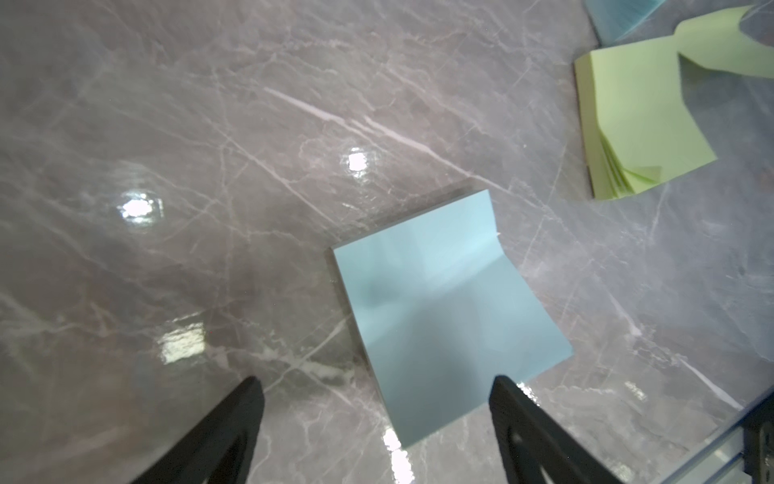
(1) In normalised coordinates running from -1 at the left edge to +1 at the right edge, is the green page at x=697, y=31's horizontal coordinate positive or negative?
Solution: positive
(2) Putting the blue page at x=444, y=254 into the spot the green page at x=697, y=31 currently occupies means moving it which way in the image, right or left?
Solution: right
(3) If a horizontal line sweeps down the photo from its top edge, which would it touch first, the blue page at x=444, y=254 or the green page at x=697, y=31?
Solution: the green page
